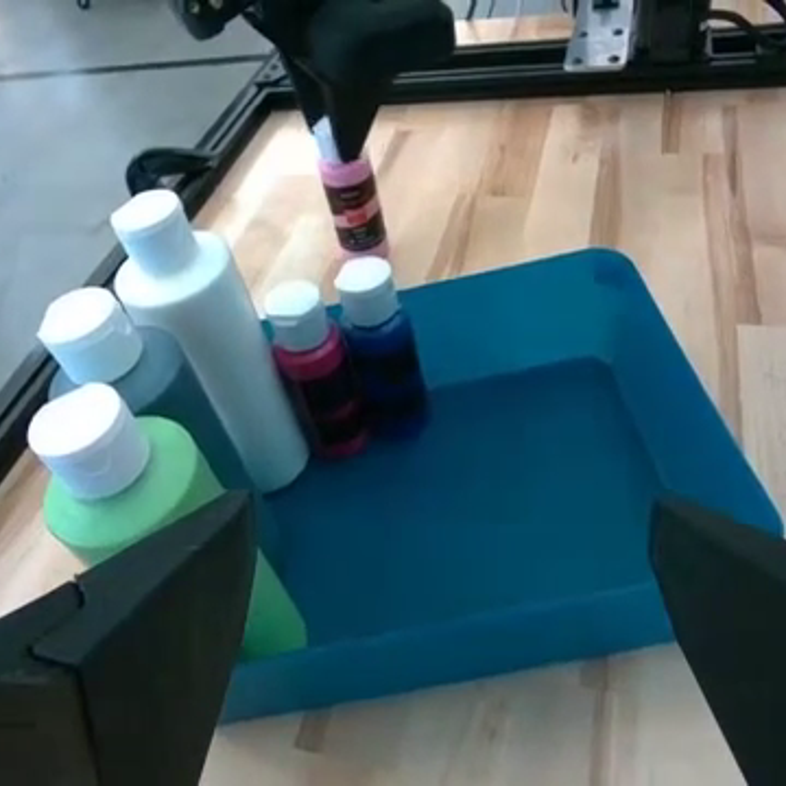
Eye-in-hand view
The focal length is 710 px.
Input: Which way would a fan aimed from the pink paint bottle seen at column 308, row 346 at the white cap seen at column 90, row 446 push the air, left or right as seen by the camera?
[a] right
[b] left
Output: [b] left
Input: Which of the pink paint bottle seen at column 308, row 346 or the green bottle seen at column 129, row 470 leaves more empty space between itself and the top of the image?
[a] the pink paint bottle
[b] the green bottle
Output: [b] the green bottle
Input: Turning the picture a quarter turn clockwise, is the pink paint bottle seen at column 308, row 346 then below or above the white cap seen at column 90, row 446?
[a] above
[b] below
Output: [b] below
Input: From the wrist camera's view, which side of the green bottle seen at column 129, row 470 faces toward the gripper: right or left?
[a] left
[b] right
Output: [b] right
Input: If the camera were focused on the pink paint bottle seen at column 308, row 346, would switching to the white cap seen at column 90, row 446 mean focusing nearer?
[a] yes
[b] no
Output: [a] yes
